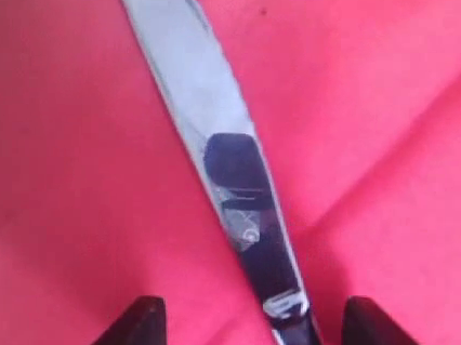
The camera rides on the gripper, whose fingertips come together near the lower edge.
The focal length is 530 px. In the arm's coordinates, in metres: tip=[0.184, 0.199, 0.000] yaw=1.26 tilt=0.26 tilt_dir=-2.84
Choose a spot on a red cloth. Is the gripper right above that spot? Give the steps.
Red cloth: at (421, 83)
Where the gripper would land: (253, 318)
Offset right in the picture ~ 0.035 m
Offset up in the picture ~ 0.055 m
Picture right, in the arm's axes = (cos(yaw), sin(yaw)) = (cos(1.26), sin(1.26)) = (0.306, 0.952)
Picture up, in the arm's axes = (-sin(yaw), cos(yaw)) = (-0.952, 0.306)
Move = offset right * picture right + offset up * picture up = 0.035 * (0.306, 0.952) + 0.055 * (-0.952, 0.306) = (-0.042, 0.050) m
New position = tip + move = (0.184, 0.199) + (-0.042, 0.050) = (0.142, 0.249) m
Distance to move = sqrt((-0.042)**2 + 0.050**2) = 0.065 m
Lined up (within 0.02 m)? 0.065 >= 0.02, so no
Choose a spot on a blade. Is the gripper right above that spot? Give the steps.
Blade: at (181, 47)
Where the gripper would land: (253, 318)
Offset right in the picture ~ -0.019 m
Offset up in the picture ~ 0.062 m
Picture right, in the arm's axes = (cos(yaw), sin(yaw)) = (cos(1.26), sin(1.26)) = (0.306, 0.952)
Picture up, in the arm's axes = (-sin(yaw), cos(yaw)) = (-0.952, 0.306)
Move = offset right * picture right + offset up * picture up = -0.019 * (0.306, 0.952) + 0.062 * (-0.952, 0.306) = (-0.065, 0.001) m
New position = tip + move = (0.184, 0.199) + (-0.065, 0.001) = (0.119, 0.200) m
Distance to move = sqrt((-0.065)**2 + 0.001**2) = 0.065 m
Lined up (within 0.02 m)? 0.065 >= 0.02, so no
